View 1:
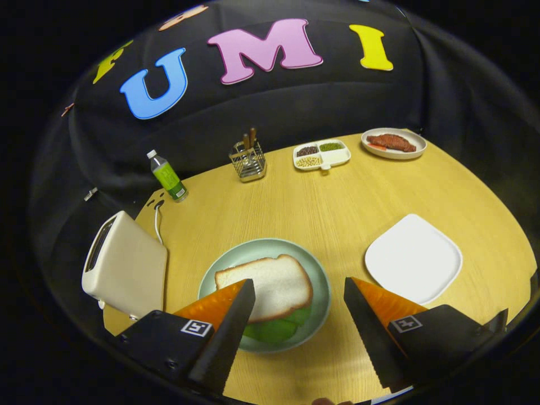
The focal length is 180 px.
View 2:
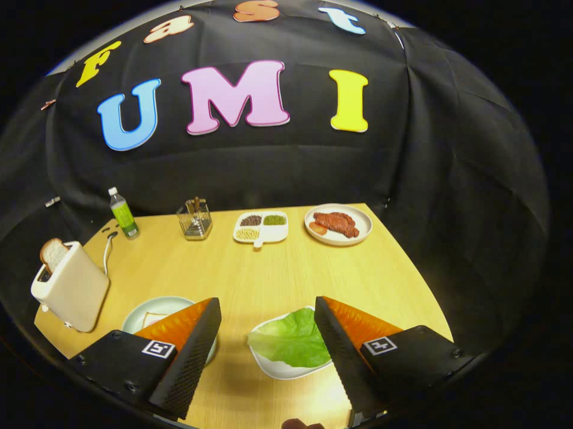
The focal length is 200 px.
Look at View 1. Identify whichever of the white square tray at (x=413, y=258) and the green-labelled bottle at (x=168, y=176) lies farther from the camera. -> The green-labelled bottle
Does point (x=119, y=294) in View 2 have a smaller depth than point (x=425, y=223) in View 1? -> No
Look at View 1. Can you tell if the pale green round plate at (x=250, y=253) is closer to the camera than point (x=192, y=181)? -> Yes
